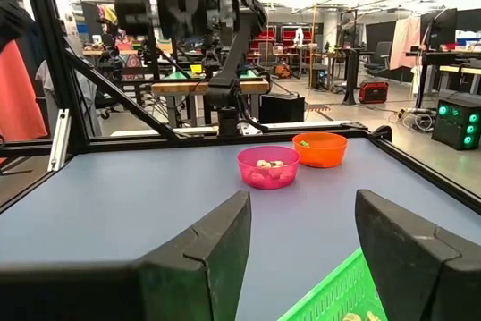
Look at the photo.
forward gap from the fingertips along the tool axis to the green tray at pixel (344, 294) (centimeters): 10.4
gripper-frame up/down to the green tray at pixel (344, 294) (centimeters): down by 14.6
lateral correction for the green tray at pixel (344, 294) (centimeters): right by 5.1
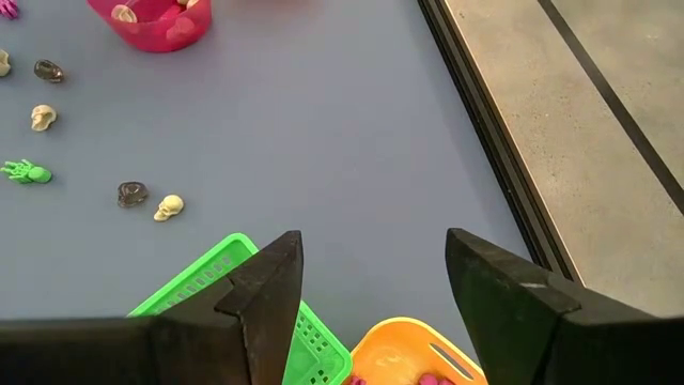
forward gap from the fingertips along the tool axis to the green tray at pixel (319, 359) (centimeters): 9.2
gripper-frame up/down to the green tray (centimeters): down by 14.2
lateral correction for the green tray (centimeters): left by 2.6
